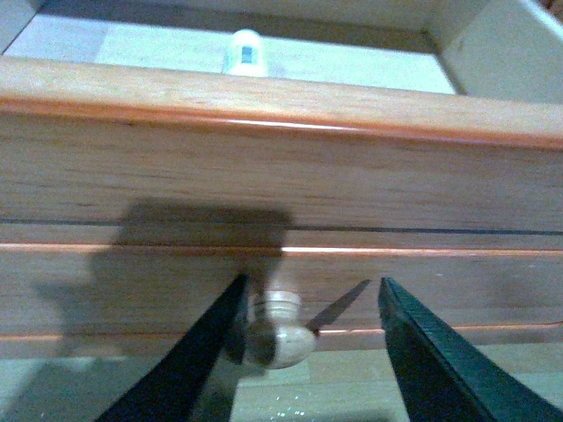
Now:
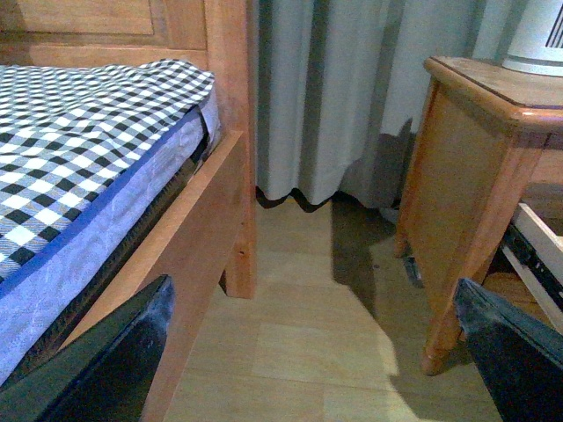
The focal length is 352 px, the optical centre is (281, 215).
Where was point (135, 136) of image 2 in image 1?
out of view
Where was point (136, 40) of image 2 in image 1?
out of view
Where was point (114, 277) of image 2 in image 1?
out of view
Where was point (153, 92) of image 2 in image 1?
out of view
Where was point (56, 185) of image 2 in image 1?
out of view
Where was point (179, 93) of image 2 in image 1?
out of view
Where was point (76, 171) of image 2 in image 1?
out of view
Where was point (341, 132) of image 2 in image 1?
out of view
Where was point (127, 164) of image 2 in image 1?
out of view
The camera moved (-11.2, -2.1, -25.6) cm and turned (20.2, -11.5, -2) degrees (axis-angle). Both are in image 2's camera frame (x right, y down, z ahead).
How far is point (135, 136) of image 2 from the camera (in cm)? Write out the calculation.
In image 1: out of view, so can't triangulate
Depth ~ 30.3 cm
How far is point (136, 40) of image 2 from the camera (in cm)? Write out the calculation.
In image 1: out of view, so can't triangulate
Depth ~ 53.8 cm
